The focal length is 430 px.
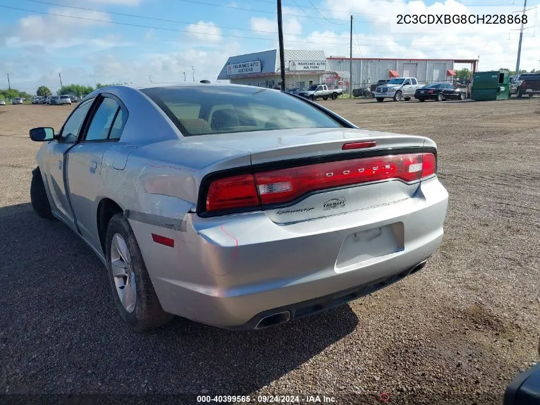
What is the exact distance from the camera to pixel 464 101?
3322cm

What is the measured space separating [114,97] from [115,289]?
1.46 metres

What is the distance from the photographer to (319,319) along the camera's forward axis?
287cm

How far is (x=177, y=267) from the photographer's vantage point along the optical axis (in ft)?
6.98

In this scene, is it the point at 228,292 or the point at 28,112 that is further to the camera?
the point at 28,112

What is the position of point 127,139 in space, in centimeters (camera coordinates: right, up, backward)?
(-94, 41, -281)

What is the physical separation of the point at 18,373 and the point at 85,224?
52.7 inches

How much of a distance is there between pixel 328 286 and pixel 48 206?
412 centimetres

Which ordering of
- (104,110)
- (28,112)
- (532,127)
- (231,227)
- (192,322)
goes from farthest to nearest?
(28,112) → (532,127) → (104,110) → (192,322) → (231,227)

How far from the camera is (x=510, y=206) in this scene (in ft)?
17.0

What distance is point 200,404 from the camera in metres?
2.13

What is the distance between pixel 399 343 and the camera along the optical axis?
8.44 feet

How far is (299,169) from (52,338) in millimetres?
1925

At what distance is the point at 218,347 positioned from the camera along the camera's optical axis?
2584 mm

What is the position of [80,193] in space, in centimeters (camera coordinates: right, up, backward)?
(-151, 7, -338)

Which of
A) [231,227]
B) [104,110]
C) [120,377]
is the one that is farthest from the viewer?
[104,110]

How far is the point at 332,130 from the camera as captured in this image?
284 centimetres

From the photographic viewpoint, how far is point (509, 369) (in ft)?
7.50

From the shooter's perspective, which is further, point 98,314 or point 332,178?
point 98,314

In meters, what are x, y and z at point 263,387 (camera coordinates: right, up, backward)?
(-0.03, -0.97, -2.24)

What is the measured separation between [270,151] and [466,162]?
7.23m

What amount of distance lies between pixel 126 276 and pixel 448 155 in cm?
804

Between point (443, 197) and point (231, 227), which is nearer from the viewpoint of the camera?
point (231, 227)
